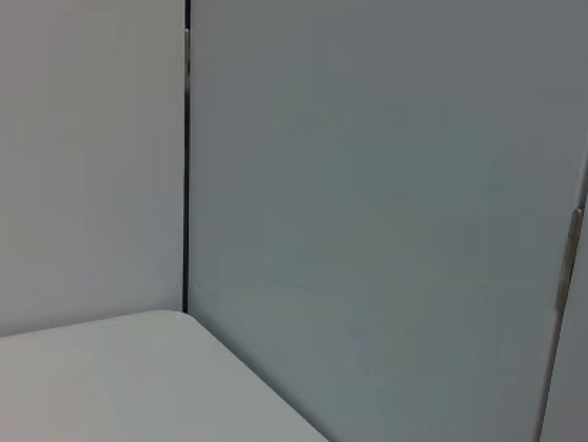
Q1. What is the Euclidean distance between the spot at <74, 421> and the spot at <445, 162>, in centimetres?
A1. ~30.4 cm

Q2. What is the Euclidean distance between the spot at <394, 314> and the spot at <378, 63>, in centimetres?
A2. ~13.9 cm

Q3. What is the Euclidean distance between the spot at <321, 172> and the spot at <100, 179>, in centimetres?
A3. ~21.9 cm

Q4. Which is farther out, the spot at <100, 179> or the spot at <462, 162>?
A4. the spot at <100, 179>

Q5. Distance of the spot at <74, 421> from the lens, in centimetres?
A5. ~56.8 cm

